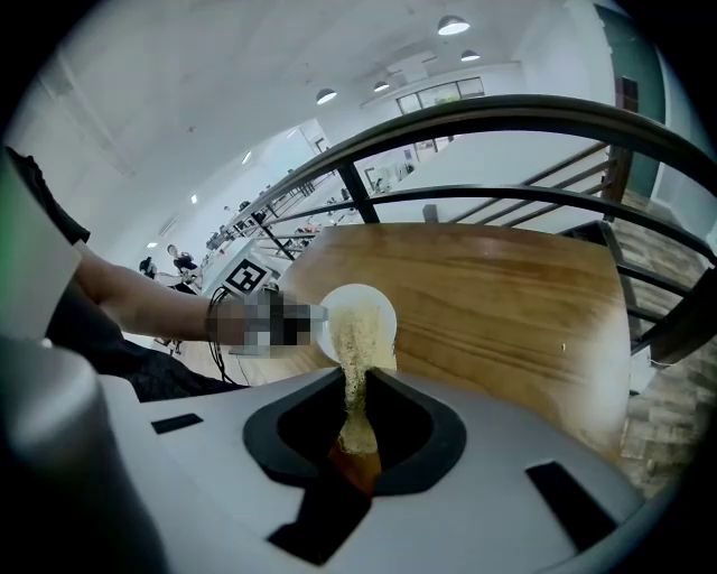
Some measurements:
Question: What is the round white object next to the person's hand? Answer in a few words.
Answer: A white plate

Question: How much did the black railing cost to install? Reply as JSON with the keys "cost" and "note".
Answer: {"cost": null, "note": "The cost can't be told from the photo."}

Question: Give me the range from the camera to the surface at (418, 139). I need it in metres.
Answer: 0.337

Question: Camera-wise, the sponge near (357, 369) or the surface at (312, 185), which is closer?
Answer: sponge near (357, 369)

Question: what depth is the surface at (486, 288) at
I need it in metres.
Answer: 0.275

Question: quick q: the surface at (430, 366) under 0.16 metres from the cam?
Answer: no

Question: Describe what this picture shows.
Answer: A gripper holds a pale yellow, sponge-like object against a white plate that a person is holding over a wooden surface, with a black railing and an office space behind.

